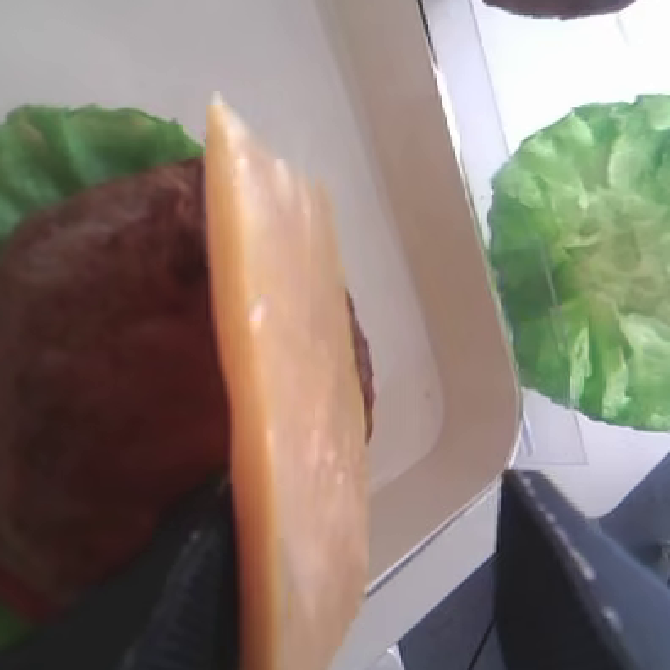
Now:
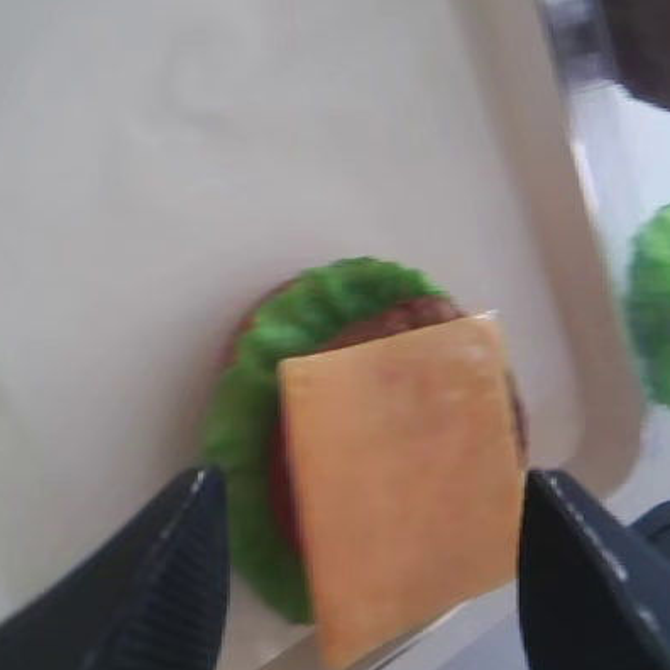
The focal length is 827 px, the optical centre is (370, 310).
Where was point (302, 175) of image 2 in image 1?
[28, 2]
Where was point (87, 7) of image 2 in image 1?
out of view
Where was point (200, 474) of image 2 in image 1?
on the gripper
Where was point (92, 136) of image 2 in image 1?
out of view
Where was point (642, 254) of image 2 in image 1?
[507, 199]
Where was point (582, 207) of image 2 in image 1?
[435, 109]
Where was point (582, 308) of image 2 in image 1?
[439, 251]
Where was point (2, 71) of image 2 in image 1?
out of view
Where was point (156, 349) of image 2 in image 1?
out of view
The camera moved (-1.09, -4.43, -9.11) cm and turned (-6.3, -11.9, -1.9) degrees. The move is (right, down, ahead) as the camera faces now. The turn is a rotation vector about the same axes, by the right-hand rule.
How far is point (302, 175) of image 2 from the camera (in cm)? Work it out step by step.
Same point in image 1: (28, 2)
Lens distortion: small
Without the rotation = (28, 2) rotated by (6.3, 11.9, 1.9) degrees = (216, -92)
Parallax in y = -92 - 175 = -267 px
Pixels from centre = -92 - 310 = -402 px
Depth = (focal length * move down - pixels from centre * move ahead) / parallax = (827 * (-4.43) - (-402) * (-9.11)) / (-267) = (-3663.61 - 3662.22) / (-267) = -7325.83 / (-267) = 27.4 cm
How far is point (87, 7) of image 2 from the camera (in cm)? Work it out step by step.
Same point in image 1: out of view, so can't triangulate
Depth by eye ≈ 23.6 cm
